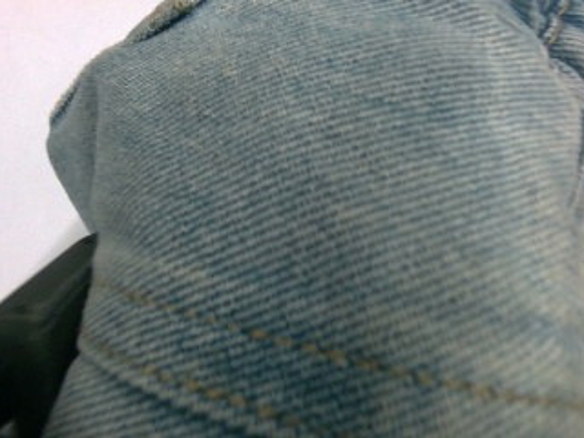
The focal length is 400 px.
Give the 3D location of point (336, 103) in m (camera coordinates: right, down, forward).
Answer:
(0.007, -0.019, 0.064)

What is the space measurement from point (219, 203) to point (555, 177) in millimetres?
55

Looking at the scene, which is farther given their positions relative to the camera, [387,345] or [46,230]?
[46,230]

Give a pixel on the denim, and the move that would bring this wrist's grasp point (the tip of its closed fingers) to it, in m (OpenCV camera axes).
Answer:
(340, 227), offset (0.001, -0.006, -0.054)

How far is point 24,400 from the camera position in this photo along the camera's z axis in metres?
0.069

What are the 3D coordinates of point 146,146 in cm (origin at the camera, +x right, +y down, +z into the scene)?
(-2.6, -1.3, 7.0)

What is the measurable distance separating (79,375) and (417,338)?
54 millimetres

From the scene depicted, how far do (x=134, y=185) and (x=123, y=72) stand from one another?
24mm

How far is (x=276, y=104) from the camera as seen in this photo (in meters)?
0.065

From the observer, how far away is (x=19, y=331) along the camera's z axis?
6.7 cm

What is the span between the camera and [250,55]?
6.9cm

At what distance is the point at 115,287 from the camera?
0.216 ft

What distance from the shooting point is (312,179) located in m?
0.061

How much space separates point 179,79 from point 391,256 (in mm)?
48

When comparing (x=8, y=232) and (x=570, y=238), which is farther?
(x=8, y=232)

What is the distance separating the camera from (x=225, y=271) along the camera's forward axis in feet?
0.198

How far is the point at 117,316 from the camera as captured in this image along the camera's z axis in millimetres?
63
